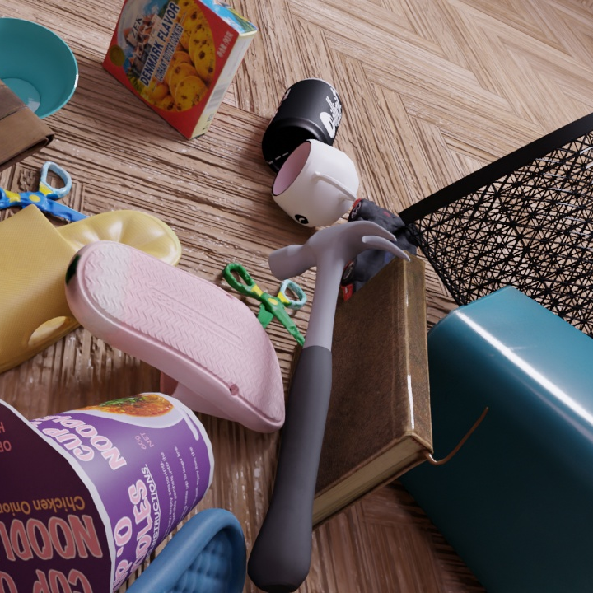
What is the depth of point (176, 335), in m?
0.545
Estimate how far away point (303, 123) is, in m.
0.883
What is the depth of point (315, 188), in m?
0.776
